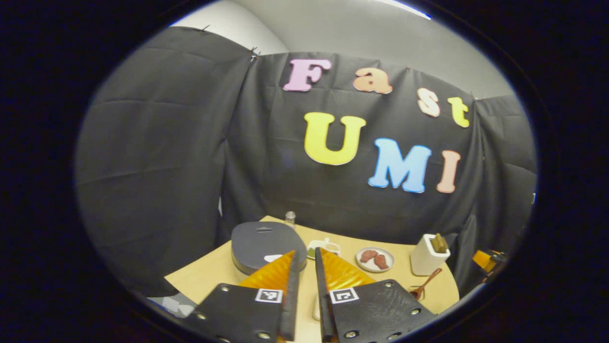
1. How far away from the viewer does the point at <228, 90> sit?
approximately 87.1 cm
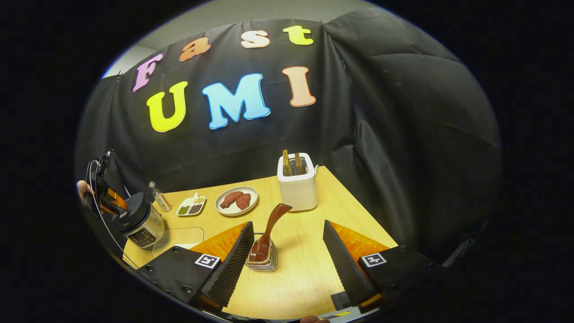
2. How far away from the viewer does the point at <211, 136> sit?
approximately 68.4 cm
